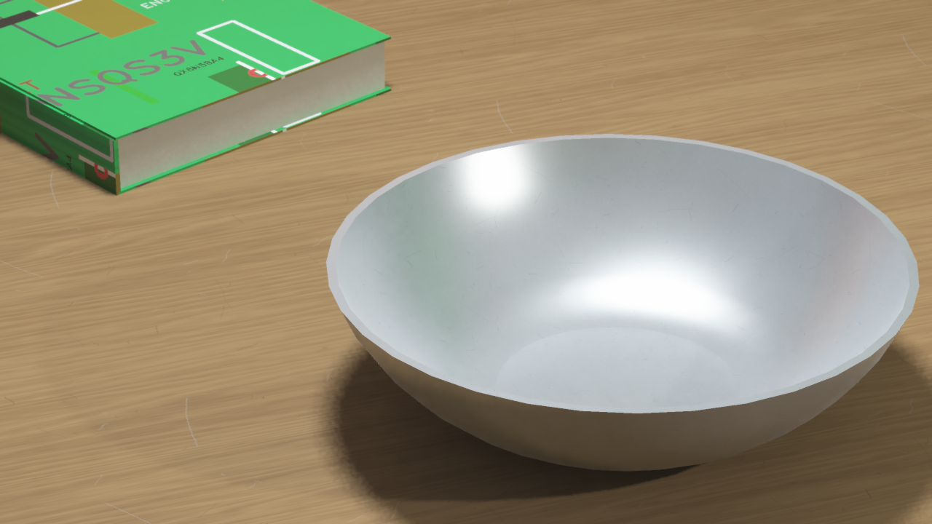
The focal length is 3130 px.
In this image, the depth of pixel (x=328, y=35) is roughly 118.7 cm.
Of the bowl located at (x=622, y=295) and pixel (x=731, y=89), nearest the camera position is the bowl located at (x=622, y=295).
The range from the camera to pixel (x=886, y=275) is 98.2 cm.
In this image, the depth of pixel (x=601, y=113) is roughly 117.9 cm.
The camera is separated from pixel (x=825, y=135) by 116.3 cm.
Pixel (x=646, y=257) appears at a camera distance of 104.2 cm.
